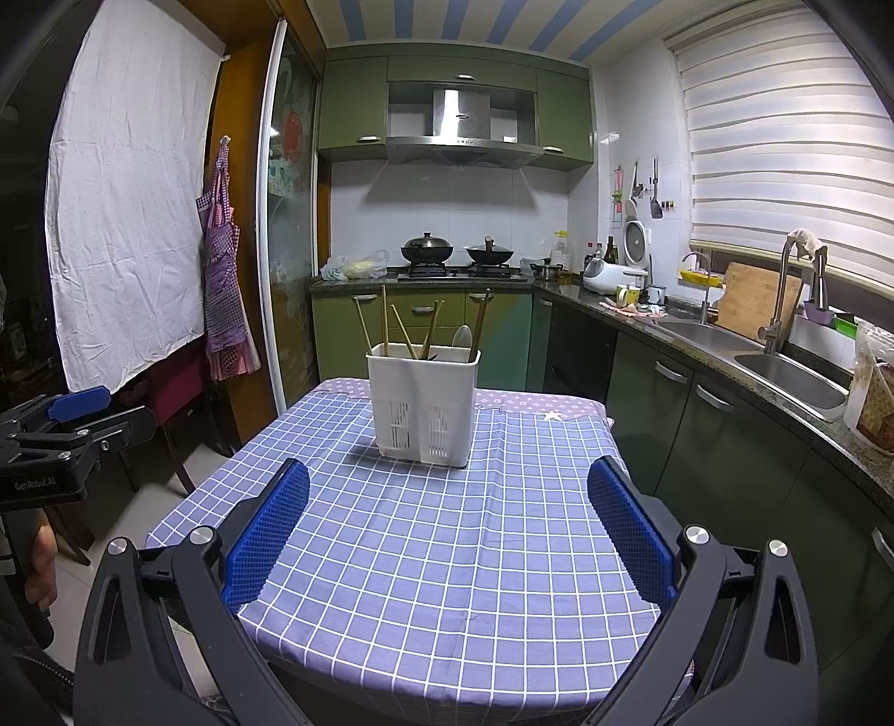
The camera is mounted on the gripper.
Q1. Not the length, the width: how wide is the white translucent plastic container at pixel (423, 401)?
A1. Approximately 13.9cm.

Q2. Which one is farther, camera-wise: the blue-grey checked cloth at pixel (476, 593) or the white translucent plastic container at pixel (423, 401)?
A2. The white translucent plastic container.

